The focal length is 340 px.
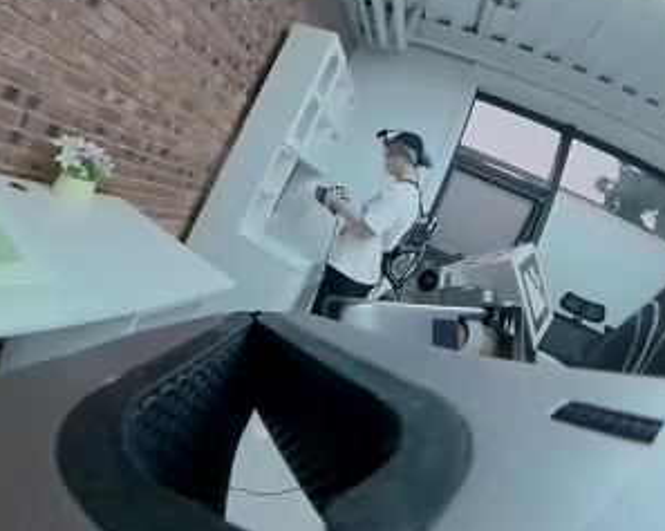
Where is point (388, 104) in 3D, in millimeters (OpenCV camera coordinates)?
(524, -1328, 2665)

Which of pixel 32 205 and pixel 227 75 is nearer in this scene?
pixel 32 205

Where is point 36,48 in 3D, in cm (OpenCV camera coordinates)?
(-78.1, -52.1, 54.2)

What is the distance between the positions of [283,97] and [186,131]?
1.778 ft

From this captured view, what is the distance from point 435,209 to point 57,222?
287.2 cm

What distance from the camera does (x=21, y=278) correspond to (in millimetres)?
381

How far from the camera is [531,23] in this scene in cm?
206.1

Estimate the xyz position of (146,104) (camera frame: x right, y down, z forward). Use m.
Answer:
(-0.690, -0.570, 1.023)

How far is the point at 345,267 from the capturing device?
2045mm

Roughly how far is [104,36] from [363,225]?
1595mm

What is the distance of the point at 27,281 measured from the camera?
1.283ft

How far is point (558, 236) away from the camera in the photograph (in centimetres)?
291.3

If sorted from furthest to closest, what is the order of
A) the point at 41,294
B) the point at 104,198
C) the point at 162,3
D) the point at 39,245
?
1. the point at 104,198
2. the point at 162,3
3. the point at 39,245
4. the point at 41,294

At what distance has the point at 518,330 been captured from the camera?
9.07 inches

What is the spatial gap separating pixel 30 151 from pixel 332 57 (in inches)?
59.62

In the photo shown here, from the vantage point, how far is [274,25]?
4.761 ft

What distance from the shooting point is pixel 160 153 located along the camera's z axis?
4.089 ft

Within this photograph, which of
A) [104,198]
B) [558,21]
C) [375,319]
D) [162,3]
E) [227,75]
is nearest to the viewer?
[375,319]

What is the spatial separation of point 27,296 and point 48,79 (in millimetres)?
690

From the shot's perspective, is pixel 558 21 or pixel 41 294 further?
pixel 558 21

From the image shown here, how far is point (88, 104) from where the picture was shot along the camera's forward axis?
2.631ft

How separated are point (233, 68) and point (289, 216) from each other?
3.995 feet

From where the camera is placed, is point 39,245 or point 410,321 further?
point 39,245
